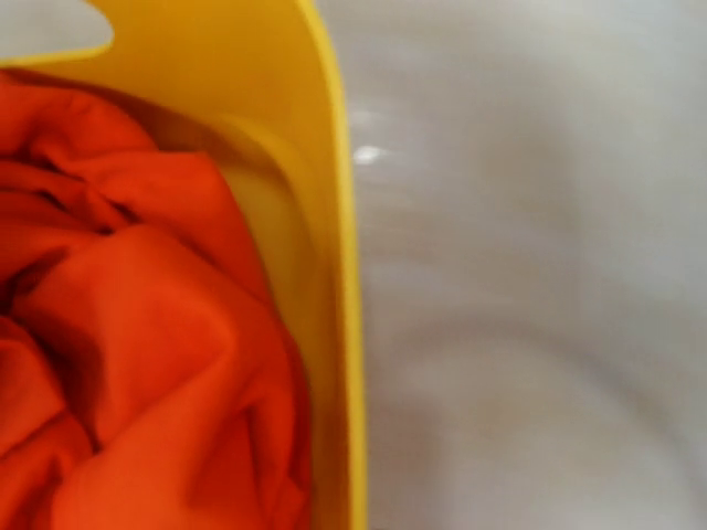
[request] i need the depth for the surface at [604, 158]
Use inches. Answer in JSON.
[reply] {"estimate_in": 7.5}
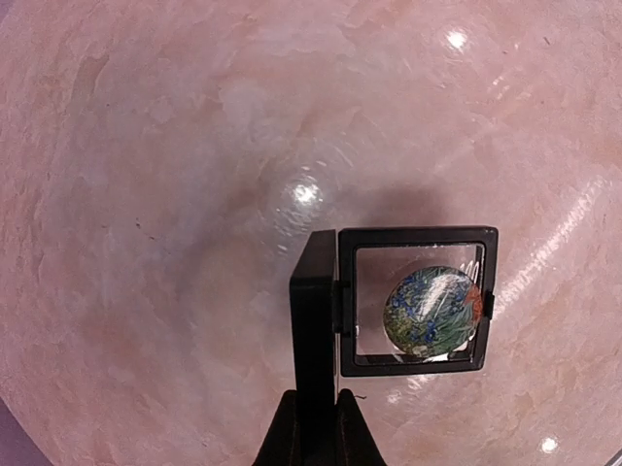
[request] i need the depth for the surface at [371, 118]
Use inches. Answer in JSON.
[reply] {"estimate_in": 6.8}
